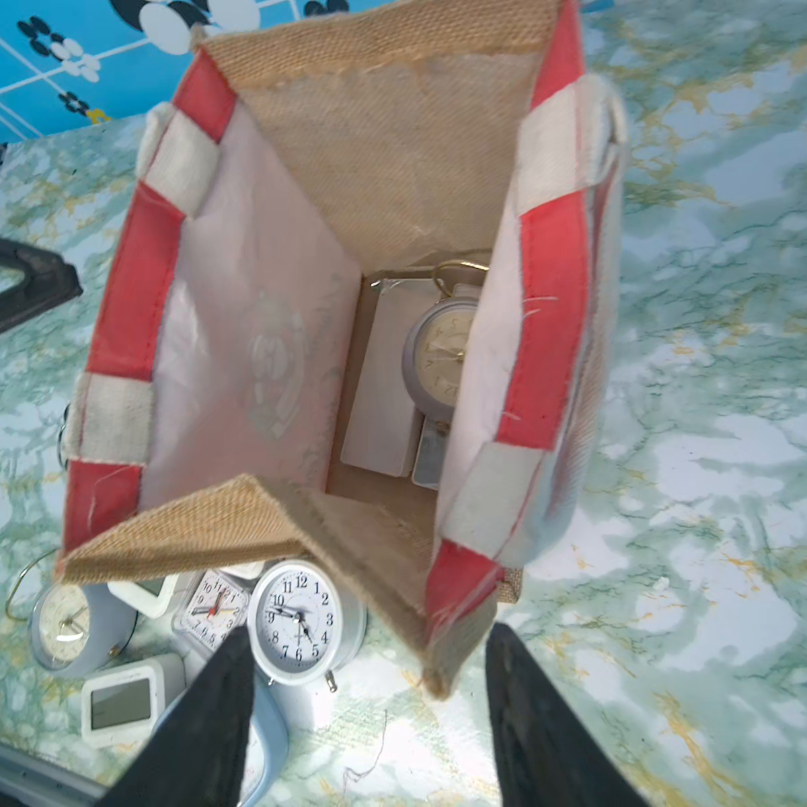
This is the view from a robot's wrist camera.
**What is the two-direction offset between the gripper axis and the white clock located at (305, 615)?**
Left by 1.4 inches and down by 7.9 inches

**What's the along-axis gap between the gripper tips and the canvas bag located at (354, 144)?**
9.1 inches

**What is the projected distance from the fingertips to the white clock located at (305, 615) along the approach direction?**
6.7 inches

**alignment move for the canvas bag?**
Left by 0.0 inches and up by 3.7 inches

